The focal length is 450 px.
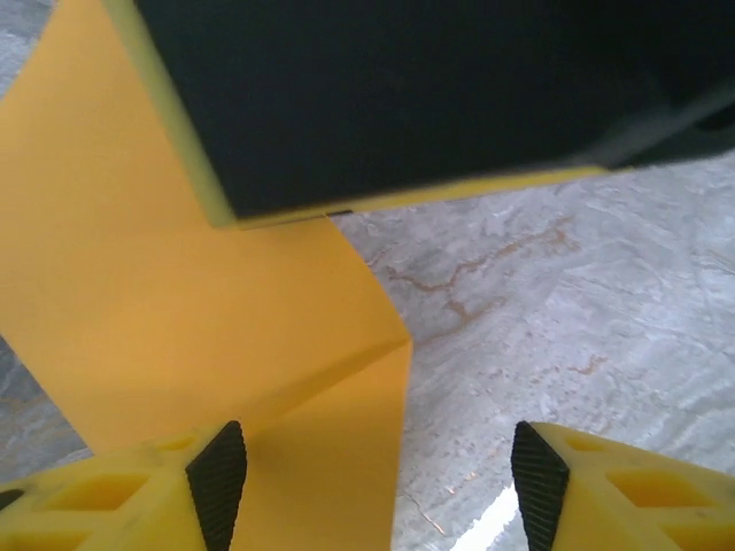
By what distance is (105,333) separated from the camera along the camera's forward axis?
13.3 centimetres

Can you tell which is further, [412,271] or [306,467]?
[412,271]

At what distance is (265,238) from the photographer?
146 millimetres

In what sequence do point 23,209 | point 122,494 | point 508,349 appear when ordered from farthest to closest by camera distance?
point 508,349 → point 23,209 → point 122,494

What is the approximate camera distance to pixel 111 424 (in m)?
0.130

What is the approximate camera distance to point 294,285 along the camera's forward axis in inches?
5.73

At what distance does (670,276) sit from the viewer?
0.581 ft

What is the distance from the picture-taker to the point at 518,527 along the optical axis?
0.144 m

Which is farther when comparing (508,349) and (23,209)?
(508,349)

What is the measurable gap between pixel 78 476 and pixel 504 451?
12.4 cm

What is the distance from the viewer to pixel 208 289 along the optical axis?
0.140 m

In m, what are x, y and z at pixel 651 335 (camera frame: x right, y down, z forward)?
(0.106, 0.023, 0.169)

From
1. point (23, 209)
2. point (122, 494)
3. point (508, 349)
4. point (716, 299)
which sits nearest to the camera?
point (122, 494)

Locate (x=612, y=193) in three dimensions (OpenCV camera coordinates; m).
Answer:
(0.097, -0.034, 0.182)

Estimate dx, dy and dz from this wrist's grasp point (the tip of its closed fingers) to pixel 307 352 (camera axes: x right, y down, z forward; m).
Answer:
(-0.022, -0.011, 0.050)

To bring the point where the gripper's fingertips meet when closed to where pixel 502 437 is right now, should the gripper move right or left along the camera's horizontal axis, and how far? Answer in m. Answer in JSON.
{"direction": "right", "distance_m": 0.042}

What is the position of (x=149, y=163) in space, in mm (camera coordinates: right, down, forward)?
(-69, -35, 138)

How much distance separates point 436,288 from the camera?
159mm

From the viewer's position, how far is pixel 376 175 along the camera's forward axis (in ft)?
0.107

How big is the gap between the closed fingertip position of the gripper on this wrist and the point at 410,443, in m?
0.056

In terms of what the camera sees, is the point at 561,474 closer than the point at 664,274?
Yes

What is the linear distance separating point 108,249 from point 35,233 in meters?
0.020

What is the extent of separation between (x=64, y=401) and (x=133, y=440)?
0.074 ft

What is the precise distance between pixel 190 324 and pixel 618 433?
15.0 cm

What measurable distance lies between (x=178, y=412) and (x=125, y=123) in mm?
89

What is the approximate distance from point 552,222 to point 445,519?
0.113 m

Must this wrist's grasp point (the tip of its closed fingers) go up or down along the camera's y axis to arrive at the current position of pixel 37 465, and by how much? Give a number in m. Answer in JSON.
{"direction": "down", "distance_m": 0.018}
